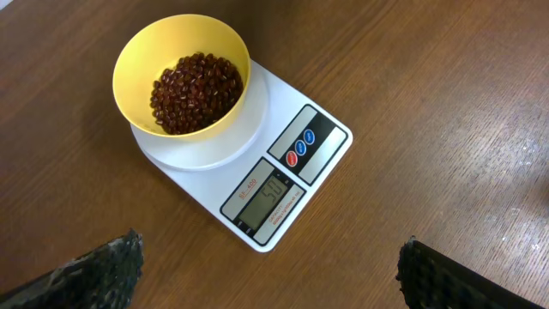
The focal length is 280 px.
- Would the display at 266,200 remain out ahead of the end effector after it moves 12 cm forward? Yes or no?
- Yes
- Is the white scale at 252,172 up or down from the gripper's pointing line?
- Down
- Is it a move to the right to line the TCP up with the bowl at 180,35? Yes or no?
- No
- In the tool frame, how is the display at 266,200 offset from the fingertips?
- 0.8 cm left / 8.6 cm down / 15.3 cm forward
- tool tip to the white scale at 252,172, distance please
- 18.1 cm
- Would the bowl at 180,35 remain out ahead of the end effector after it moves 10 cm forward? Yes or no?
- Yes
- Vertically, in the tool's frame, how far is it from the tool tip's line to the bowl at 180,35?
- 5.8 cm up
